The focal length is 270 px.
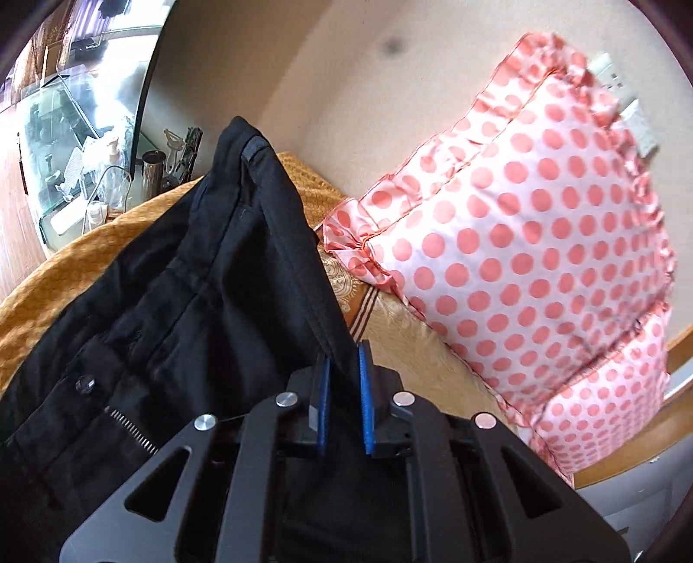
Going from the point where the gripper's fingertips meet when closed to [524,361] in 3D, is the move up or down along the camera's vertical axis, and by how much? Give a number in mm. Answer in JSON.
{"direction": "down", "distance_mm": 81}

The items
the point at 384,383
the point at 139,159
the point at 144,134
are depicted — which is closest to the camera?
the point at 384,383

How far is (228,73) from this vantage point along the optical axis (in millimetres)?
371

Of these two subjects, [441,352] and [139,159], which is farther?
[139,159]

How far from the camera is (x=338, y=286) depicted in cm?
29.6

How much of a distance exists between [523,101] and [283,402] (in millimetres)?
405

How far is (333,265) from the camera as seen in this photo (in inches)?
12.16

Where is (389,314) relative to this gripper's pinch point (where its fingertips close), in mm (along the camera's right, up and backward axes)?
(53, -4, -193)

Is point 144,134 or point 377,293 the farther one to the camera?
point 144,134

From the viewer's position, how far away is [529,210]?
24.7cm

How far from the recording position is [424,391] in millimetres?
286

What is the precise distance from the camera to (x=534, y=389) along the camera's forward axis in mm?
334

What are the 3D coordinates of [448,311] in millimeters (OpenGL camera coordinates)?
(129, -36, -320)

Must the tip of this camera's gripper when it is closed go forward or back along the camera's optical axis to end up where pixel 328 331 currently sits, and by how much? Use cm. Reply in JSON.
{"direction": "back", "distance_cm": 2.3}

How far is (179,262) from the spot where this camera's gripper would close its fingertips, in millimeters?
158

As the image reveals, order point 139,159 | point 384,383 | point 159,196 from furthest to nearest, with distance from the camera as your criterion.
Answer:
point 139,159 → point 159,196 → point 384,383

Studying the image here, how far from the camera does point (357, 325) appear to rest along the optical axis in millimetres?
281

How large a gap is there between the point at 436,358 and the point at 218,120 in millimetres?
604

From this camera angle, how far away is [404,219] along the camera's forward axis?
32.7cm

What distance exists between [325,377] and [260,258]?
93mm

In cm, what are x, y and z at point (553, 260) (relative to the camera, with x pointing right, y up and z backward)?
(25.6, 2.8, -25.5)

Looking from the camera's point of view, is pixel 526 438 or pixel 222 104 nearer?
pixel 526 438

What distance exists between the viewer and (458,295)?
30.5cm

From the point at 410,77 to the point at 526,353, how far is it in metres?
0.433

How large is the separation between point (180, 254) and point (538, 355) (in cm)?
45.5

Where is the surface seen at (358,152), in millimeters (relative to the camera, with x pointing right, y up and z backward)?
(19, 211, -396)

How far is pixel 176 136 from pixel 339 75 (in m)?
0.404
